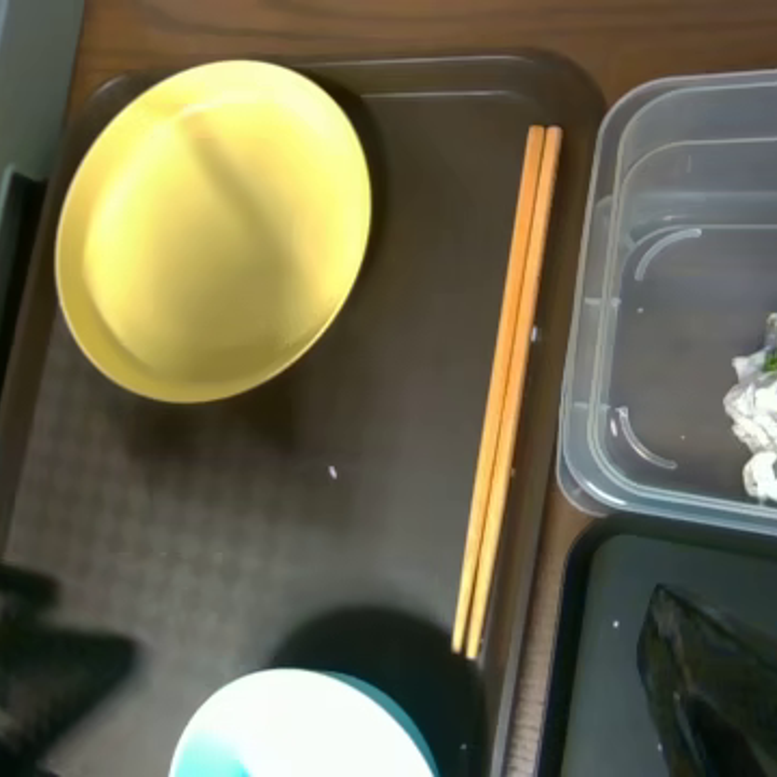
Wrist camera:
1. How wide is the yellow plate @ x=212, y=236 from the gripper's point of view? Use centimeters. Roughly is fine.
18 centimeters or so.
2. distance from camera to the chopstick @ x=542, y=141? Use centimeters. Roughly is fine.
32 centimeters or so.
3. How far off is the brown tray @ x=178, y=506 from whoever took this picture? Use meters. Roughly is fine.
Roughly 0.37 meters.
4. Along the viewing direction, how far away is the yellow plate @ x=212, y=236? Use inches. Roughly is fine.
I'd say 15 inches.
